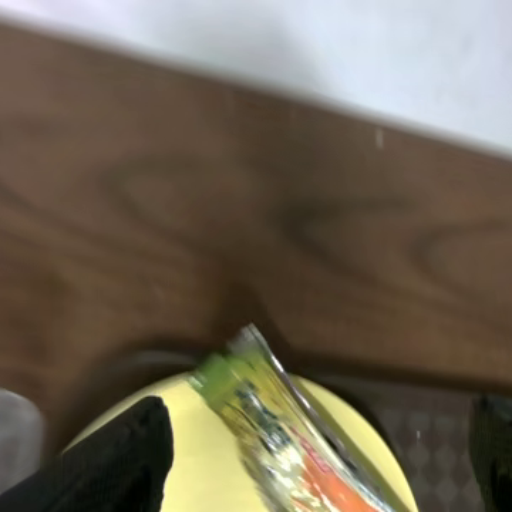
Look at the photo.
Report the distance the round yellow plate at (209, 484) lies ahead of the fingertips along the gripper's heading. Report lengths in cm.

Approx. 7.5 centimetres.

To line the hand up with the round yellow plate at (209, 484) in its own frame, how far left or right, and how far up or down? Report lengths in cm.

Left by 4.9 centimetres, then down by 11.8 centimetres.

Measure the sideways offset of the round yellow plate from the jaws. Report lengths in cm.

Left by 4.9 centimetres.

